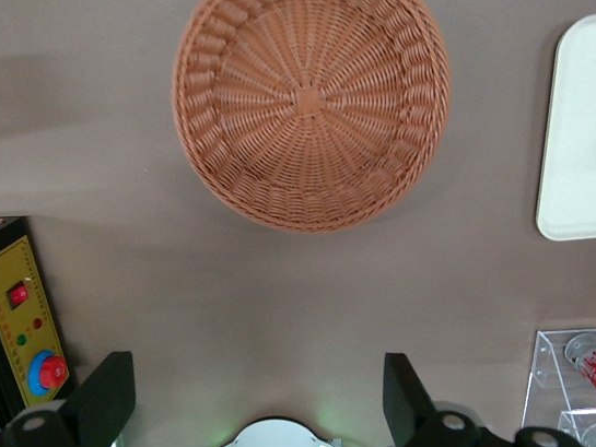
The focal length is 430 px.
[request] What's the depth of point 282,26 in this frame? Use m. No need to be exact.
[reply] 0.46 m
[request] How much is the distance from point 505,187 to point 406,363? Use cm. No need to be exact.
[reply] 47 cm
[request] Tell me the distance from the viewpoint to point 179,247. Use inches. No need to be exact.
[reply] 22 in
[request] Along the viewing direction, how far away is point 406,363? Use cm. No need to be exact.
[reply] 14 cm
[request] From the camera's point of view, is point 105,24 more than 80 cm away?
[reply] no
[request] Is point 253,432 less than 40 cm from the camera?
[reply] no
